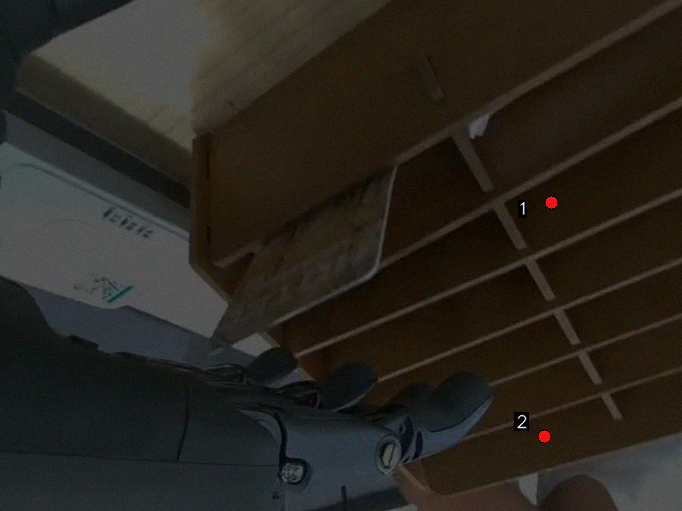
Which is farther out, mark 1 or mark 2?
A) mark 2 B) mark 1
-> A
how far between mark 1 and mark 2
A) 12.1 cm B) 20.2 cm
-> A
